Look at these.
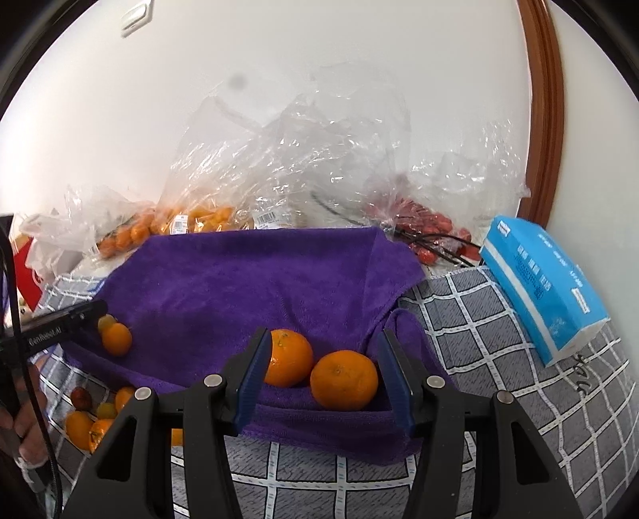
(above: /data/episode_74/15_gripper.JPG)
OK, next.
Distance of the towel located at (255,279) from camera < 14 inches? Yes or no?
yes
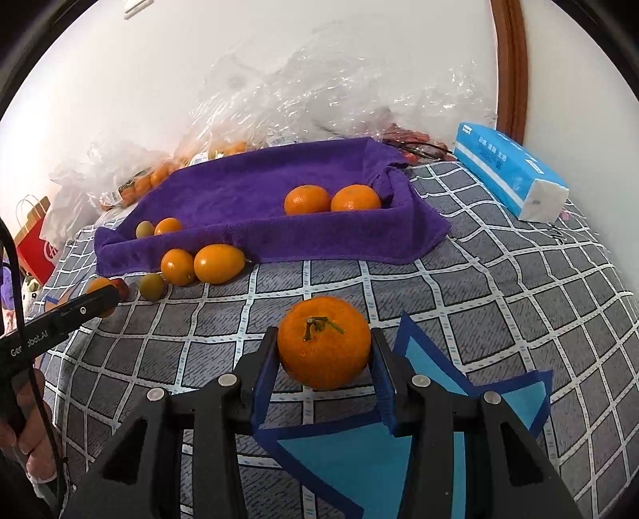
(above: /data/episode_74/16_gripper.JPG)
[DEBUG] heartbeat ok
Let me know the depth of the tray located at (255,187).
11.8 inches
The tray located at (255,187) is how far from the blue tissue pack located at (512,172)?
12.1 inches
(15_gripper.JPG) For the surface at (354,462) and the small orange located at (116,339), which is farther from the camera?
the small orange located at (116,339)
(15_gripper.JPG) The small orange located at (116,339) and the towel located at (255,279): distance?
6.3 inches
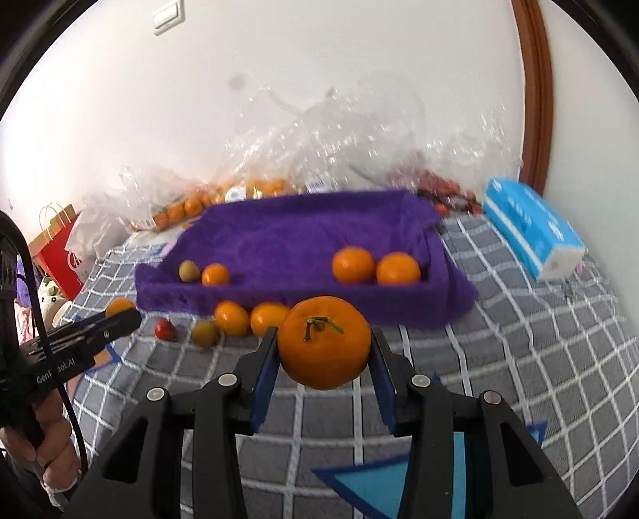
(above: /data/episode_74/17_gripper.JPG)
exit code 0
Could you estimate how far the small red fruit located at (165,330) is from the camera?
8.3 inches
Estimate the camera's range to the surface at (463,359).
6.4 inches
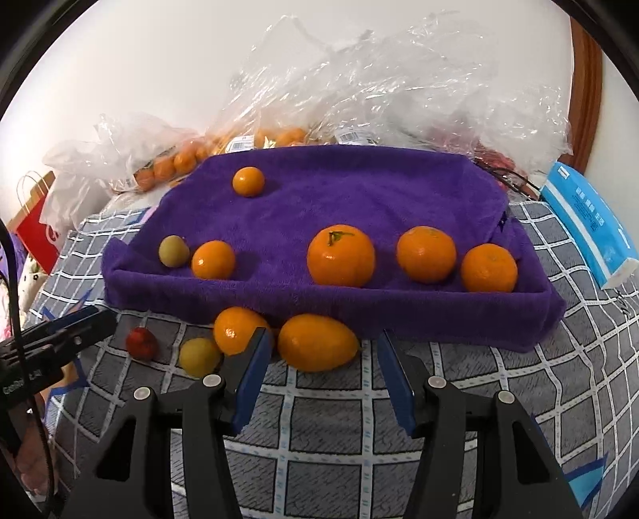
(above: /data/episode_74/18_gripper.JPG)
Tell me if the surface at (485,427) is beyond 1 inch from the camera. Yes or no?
yes
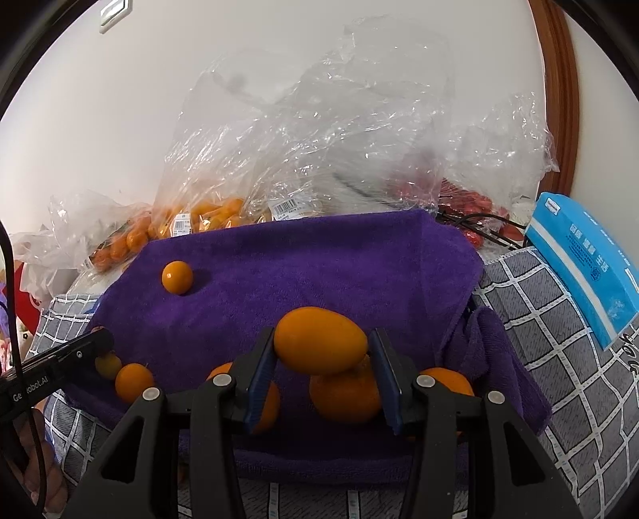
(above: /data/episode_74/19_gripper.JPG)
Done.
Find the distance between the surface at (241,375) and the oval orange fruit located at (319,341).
1.4 inches
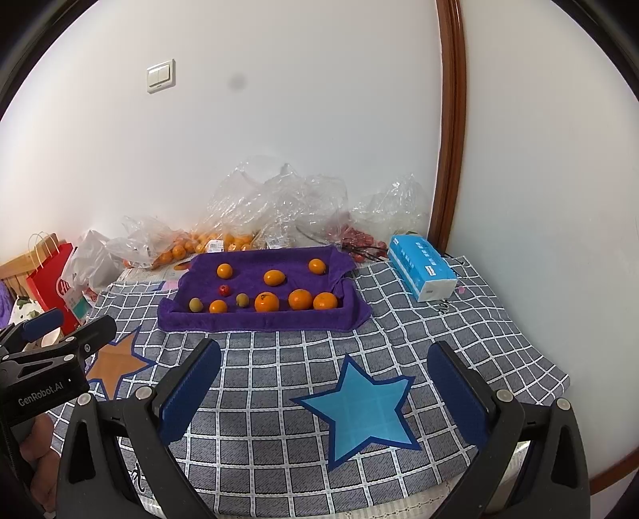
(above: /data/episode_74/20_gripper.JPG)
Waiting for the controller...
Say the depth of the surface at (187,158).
21.3 inches
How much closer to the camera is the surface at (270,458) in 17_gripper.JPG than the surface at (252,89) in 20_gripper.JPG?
13.5 inches
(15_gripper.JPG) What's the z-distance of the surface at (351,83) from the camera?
6.5 inches
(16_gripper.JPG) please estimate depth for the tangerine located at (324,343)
3.7 inches
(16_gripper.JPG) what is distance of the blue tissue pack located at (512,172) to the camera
7.4 inches
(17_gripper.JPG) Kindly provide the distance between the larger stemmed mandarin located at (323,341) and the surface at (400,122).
12.2 inches
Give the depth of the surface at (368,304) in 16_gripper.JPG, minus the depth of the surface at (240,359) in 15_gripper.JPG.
2.6 inches
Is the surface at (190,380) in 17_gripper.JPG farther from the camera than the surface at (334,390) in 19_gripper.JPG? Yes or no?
yes
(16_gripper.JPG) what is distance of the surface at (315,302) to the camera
4.3 inches
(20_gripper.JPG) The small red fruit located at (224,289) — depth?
18.0 inches
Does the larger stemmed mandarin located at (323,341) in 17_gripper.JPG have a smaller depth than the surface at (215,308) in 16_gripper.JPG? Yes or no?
yes
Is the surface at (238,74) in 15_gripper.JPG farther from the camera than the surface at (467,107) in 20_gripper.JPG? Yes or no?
no
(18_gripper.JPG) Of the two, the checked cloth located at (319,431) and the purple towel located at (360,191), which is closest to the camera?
the checked cloth
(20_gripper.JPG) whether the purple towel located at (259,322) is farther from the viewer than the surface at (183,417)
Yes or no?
yes
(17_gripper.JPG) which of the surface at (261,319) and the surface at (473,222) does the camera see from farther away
the surface at (473,222)
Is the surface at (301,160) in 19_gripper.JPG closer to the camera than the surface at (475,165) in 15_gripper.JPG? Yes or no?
yes
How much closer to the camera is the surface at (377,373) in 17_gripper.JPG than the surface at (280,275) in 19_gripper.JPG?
5.2 inches
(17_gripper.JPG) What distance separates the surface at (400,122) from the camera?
10.9 inches
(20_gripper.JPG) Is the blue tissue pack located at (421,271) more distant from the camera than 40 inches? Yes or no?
no
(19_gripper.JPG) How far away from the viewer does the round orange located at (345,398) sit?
4.1 inches
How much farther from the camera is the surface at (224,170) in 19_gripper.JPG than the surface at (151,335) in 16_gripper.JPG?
5.2 inches
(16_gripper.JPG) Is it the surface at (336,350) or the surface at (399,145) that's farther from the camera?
the surface at (399,145)
